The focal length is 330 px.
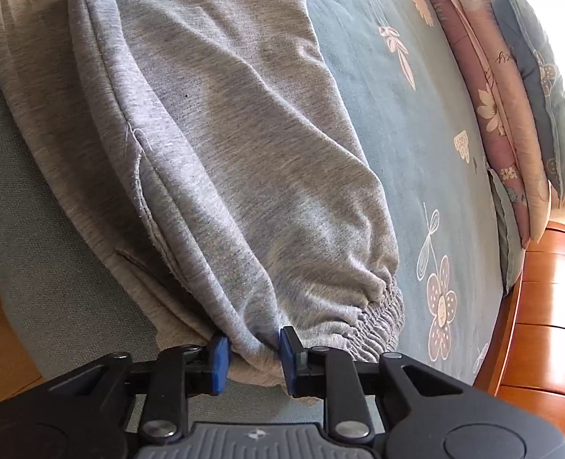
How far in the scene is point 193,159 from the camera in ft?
0.460

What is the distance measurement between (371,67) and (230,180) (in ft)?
0.925

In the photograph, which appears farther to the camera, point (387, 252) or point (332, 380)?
point (387, 252)

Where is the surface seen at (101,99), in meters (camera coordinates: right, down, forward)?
(-0.071, -0.054, 0.109)

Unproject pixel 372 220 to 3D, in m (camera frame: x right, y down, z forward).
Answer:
(0.061, -0.007, 0.216)

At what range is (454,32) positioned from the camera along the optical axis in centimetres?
75.5

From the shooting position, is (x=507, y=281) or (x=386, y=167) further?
(x=507, y=281)

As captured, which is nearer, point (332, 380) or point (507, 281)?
point (332, 380)

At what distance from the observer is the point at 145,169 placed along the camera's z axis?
0.116 meters

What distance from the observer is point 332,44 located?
297mm

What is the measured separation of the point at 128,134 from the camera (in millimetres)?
112

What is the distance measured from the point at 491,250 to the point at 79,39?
3.100 ft

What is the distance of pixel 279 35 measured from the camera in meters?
0.203

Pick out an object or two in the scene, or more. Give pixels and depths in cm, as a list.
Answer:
- blue-green floral sheet [412,142]: 40.3 cm
- gathered elastic waistband [373,317]: 20.2 cm

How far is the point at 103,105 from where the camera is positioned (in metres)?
0.110

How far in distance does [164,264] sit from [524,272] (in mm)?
1292

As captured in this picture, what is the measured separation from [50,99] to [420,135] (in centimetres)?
44.7

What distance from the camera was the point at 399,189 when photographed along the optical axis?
0.353 meters
